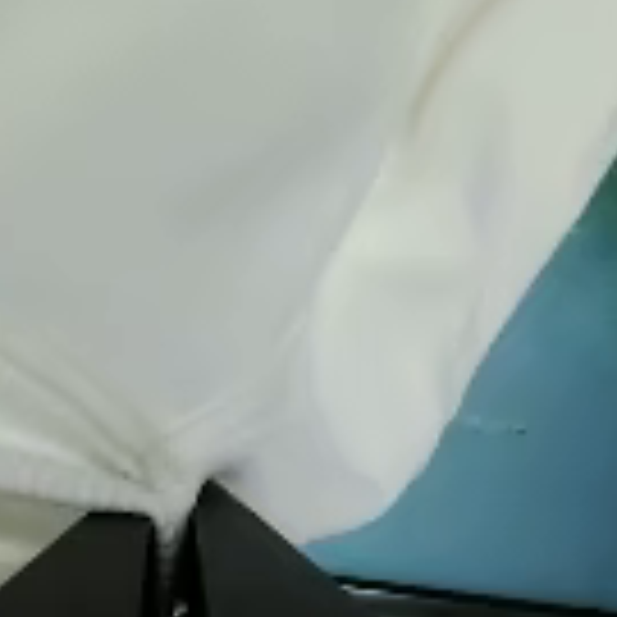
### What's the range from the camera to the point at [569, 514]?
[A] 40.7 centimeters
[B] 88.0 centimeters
A

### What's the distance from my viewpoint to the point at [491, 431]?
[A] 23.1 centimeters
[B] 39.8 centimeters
B

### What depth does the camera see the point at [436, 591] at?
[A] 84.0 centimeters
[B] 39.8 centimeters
B

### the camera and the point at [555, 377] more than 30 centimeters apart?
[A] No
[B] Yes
B

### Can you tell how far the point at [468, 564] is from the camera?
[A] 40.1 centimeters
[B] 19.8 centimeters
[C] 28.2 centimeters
A

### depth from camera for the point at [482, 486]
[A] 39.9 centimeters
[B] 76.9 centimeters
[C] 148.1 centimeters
A

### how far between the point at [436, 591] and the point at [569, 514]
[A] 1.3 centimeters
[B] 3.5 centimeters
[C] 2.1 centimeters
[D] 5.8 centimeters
D

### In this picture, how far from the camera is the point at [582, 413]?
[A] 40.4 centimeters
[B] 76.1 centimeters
A

